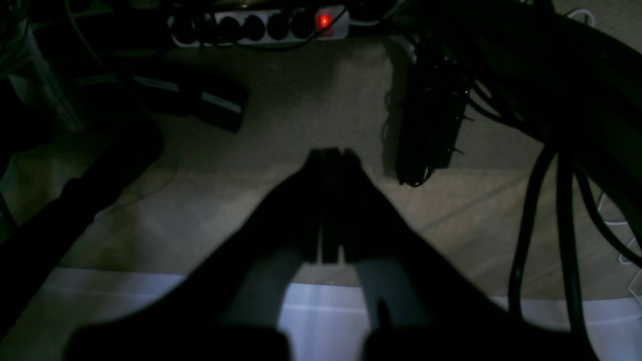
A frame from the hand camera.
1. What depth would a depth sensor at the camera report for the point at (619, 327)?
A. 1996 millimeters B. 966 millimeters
B
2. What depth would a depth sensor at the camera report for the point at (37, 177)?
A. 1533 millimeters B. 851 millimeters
B
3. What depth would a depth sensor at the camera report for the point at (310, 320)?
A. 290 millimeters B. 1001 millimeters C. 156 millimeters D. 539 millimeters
B
